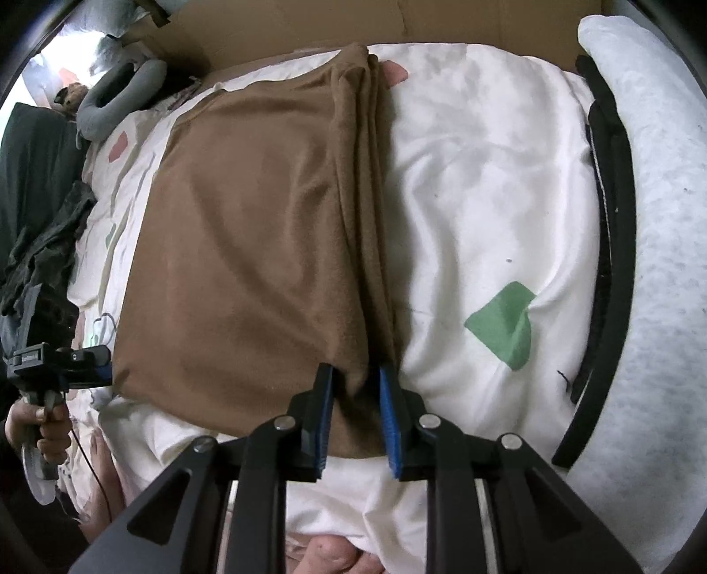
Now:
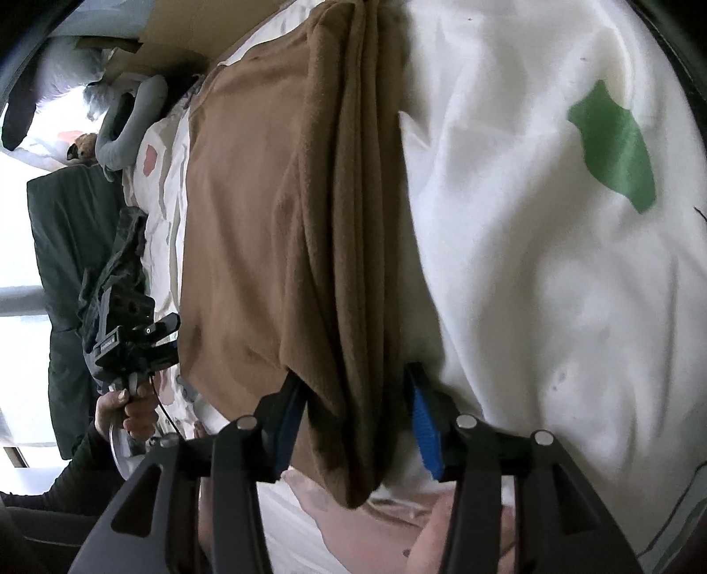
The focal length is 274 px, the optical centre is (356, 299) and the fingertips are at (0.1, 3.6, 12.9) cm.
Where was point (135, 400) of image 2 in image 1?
[51, 421]
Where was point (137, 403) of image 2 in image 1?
[53, 425]
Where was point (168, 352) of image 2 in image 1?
[92, 377]
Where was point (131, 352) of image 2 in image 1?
[53, 370]
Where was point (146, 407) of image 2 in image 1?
[61, 431]
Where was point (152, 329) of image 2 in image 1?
[79, 356]
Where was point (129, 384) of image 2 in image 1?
[44, 401]
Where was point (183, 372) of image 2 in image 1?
[113, 386]
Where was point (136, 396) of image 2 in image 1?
[52, 417]
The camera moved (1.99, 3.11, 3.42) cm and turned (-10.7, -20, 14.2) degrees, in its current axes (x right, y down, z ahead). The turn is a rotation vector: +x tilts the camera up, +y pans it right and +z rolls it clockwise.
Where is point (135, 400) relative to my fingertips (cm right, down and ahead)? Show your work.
In image 1: (51, 421)
Lens distortion: too large to triangulate
Depth by eye ≈ 21.0 cm
Right of the camera ≈ -24.2 cm
Down from the camera ≈ 11.0 cm
From the fingertips = (right, down, depth) − fingertips = (-24.2, 11.0, 21.0) − (0.1, 3.6, 12.9) = (-24.3, 7.4, 8.1) cm
If I closed now, would that point be between the fingertips? no
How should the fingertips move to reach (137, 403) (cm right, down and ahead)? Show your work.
In image 1: (53, 425)
Lens distortion: too large to triangulate
Depth by eye ≈ 20.9 cm
Right of the camera ≈ -23.8 cm
Down from the camera ≈ 11.3 cm
From the fingertips = (right, down, depth) − fingertips = (-23.8, 11.3, 20.9) − (0.1, 3.6, 12.9) = (-23.9, 7.7, 8.0) cm
If I closed now, would that point be between the fingertips? no
